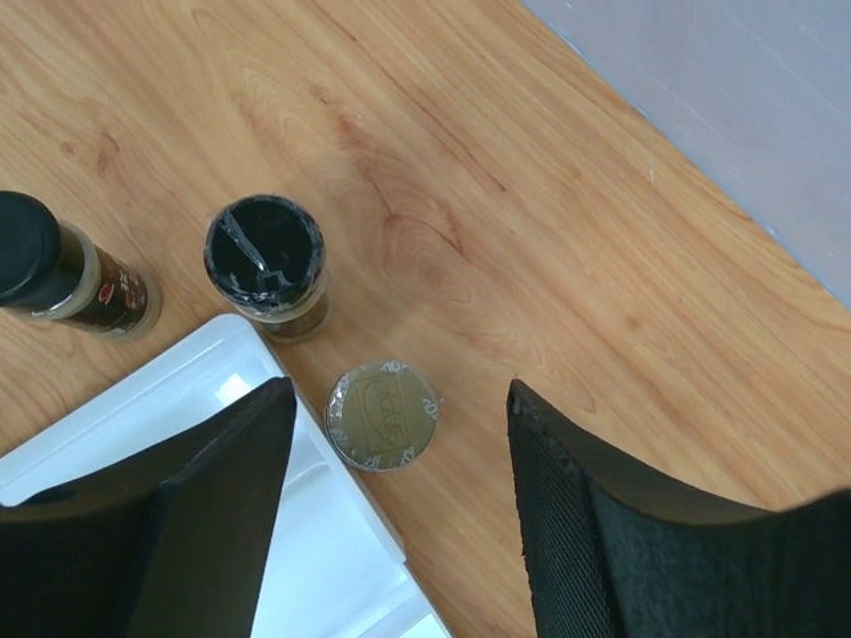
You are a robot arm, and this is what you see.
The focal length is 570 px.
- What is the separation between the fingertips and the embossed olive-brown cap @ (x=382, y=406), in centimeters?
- 0.6 centimeters
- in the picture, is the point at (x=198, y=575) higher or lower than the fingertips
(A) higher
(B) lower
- (B) lower
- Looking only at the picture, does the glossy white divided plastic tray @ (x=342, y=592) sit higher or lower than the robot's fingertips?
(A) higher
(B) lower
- (B) lower
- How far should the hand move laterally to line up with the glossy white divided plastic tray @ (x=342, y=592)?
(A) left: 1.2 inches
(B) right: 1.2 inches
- (A) left: 1.2 inches
